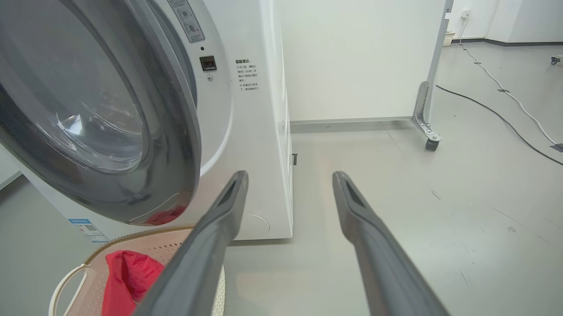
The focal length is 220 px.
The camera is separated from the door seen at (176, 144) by 24.9 cm.
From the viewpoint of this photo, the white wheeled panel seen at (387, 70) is 82.6 cm away.
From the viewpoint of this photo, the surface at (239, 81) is 32.4 cm away.
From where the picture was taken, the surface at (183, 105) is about 21.6 cm away.
